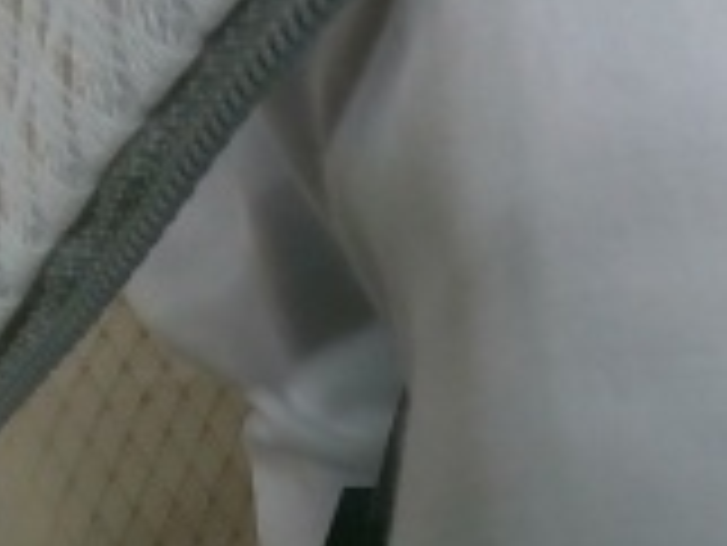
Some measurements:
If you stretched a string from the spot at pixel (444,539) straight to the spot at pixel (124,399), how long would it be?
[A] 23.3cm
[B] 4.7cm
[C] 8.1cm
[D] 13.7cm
[D] 13.7cm
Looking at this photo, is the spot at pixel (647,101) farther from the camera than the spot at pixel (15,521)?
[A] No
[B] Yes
[A] No
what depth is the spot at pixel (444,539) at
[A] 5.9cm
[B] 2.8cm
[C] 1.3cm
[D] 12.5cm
[A] 5.9cm
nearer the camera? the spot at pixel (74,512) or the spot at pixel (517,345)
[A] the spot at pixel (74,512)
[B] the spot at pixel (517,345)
[B] the spot at pixel (517,345)
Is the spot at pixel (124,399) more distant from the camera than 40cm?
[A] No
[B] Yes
[A] No
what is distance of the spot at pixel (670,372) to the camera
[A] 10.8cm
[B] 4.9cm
[B] 4.9cm
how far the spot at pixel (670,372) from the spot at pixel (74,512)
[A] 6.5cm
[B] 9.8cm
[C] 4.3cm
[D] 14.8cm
[D] 14.8cm
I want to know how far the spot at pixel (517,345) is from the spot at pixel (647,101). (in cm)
1.4cm
